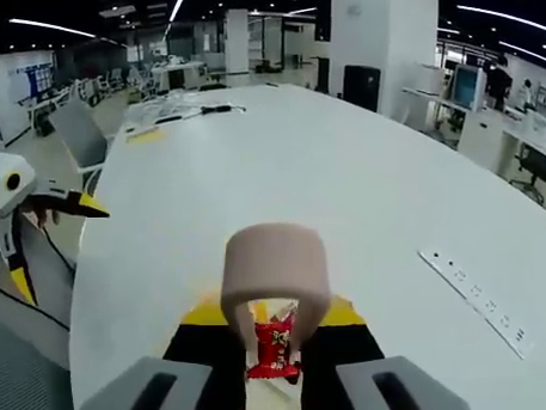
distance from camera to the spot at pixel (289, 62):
5.72 metres
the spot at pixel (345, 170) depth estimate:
0.64 metres
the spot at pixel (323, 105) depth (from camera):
1.21 metres
